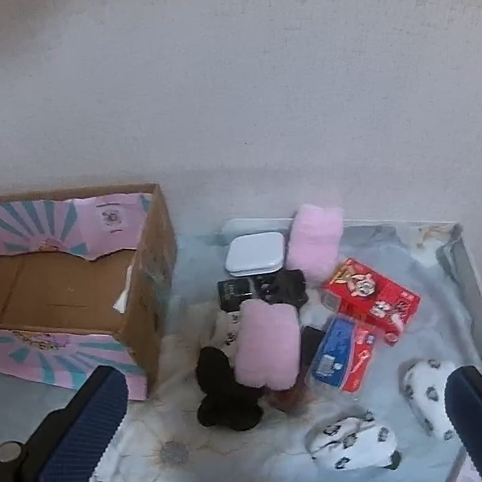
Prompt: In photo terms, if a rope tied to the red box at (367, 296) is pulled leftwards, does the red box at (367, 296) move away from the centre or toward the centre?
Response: Toward the centre

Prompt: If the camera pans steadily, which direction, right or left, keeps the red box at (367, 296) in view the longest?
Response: Right

